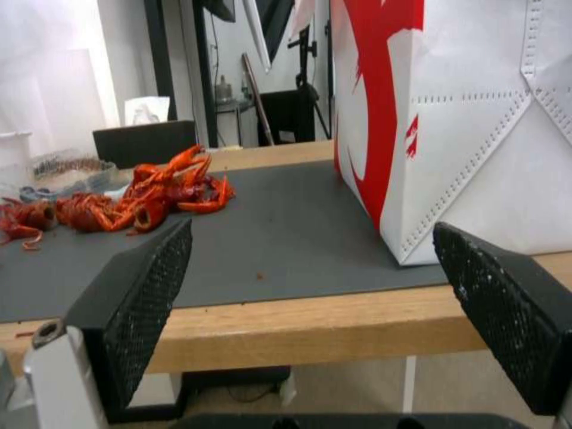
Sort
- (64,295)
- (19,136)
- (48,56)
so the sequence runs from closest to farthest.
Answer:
(64,295)
(19,136)
(48,56)

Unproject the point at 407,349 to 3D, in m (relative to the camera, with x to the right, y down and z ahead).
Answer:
(0.079, 0.066, 0.189)

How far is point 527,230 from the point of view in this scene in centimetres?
22.6

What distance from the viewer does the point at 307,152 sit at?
0.671 meters

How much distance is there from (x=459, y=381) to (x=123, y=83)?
141.9cm

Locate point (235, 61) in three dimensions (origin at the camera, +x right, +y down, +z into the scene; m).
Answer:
(-0.471, -1.029, 2.575)

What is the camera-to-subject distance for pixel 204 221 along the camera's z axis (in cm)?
36.5

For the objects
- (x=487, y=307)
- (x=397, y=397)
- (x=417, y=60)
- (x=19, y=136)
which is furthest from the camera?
(x=397, y=397)

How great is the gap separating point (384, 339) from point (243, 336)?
92 millimetres

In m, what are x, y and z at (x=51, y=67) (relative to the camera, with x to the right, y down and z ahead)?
(-0.629, -0.294, 0.762)

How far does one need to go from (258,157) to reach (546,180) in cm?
53.0

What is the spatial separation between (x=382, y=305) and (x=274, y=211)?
0.648 ft

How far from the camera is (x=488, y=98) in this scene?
8.00 inches

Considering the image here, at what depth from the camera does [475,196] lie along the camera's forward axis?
0.218 metres

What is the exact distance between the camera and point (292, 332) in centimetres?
19.0

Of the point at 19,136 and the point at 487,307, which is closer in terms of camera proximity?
the point at 487,307

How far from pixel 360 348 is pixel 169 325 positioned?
133 millimetres

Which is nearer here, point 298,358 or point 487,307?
point 487,307

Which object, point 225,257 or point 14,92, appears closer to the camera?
point 225,257

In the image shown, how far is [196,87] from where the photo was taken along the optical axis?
131.2 centimetres

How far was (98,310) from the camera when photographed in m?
0.072

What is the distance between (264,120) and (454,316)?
2499 mm

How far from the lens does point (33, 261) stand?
30.7cm
